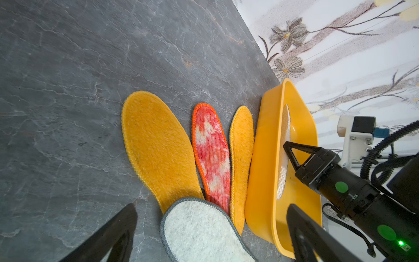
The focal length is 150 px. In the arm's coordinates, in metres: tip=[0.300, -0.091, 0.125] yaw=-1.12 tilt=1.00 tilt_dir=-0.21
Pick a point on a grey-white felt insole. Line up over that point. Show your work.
Grey-white felt insole: pixel (202, 230)
Going straight down, the gripper lands at: (148, 193)
Gap right in the picture ≈ 0.066 m
Gap up in the picture ≈ -0.047 m
Picture right, in the arm's axes = (cos(yaw), sin(yaw)) = (cos(-1.12), sin(-1.12)) = (0.436, -0.900)
Picture up, in the arm's axes = (-sin(yaw), cos(yaw)) = (0.900, 0.436)
Move = gap right × picture right + gap up × picture up = 0.066 × (0.436, -0.900) + (-0.047) × (0.900, 0.436) = (-0.014, -0.080) m
New position = tip + move = (0.300, -0.091) + (-0.014, -0.080) = (0.286, -0.171) m
Distance to move = √((-0.014)² + (-0.080)²) = 0.081 m
Lined up to begin with (within 0.02 m)? 0.081 ≥ 0.02, so no
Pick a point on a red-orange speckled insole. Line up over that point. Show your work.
Red-orange speckled insole: pixel (212, 154)
Going straight down, the gripper lands at: (148, 193)
Gap right in the picture ≈ 0.094 m
Gap up in the picture ≈ 0.049 m
Picture right, in the arm's axes = (cos(yaw), sin(yaw)) = (cos(-1.12), sin(-1.12)) = (0.436, -0.900)
Picture up, in the arm's axes = (-sin(yaw), cos(yaw)) = (0.900, 0.436)
Move = gap right × picture right + gap up × picture up = 0.094 × (0.436, -0.900) + 0.049 × (0.900, 0.436) = (0.085, -0.063) m
New position = tip + move = (0.300, -0.091) + (0.085, -0.063) = (0.385, -0.154) m
Distance to move = √(0.085² + (-0.063)²) = 0.106 m
Lined up to begin with (within 0.02 m)? 0.106 ≥ 0.02, so no
